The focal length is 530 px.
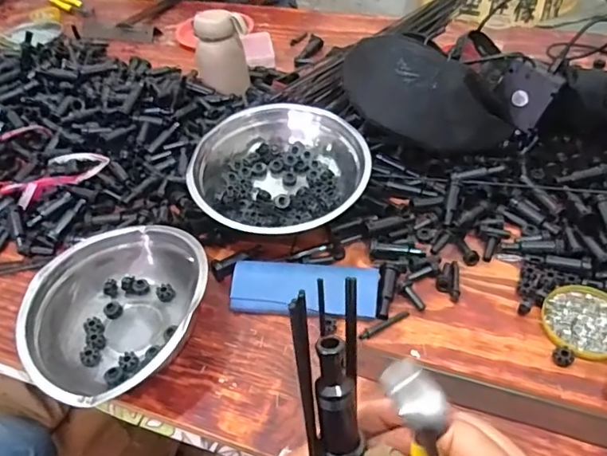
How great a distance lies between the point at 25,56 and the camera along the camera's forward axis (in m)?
0.984

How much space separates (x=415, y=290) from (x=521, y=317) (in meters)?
0.114

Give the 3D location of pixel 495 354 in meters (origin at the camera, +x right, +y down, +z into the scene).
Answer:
(0.196, 0.129, 0.537)

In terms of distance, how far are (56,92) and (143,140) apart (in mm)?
235

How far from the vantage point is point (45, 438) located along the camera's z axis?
0.827 metres

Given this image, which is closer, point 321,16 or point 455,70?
point 455,70

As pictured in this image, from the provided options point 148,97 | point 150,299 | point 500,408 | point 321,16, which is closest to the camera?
point 500,408

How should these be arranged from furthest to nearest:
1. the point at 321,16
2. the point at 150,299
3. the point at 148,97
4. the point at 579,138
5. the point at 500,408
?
the point at 321,16, the point at 148,97, the point at 579,138, the point at 150,299, the point at 500,408

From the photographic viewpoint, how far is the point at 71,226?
70.3 centimetres

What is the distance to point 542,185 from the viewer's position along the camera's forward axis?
67.7 cm

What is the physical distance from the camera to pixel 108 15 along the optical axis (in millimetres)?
1255

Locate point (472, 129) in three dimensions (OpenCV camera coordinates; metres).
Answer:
(0.220, -0.128, 0.684)

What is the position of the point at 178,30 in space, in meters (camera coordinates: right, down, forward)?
(-0.265, -0.418, 1.118)

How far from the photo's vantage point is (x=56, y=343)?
554 millimetres

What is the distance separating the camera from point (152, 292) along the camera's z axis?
2.065ft

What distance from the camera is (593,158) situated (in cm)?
70.6

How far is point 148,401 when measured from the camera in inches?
20.99

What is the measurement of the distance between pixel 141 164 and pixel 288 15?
1.961 feet

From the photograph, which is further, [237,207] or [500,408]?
[237,207]

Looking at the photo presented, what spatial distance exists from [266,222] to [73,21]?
898mm

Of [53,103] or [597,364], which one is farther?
[53,103]

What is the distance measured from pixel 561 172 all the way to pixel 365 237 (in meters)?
0.286

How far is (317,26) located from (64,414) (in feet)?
2.924
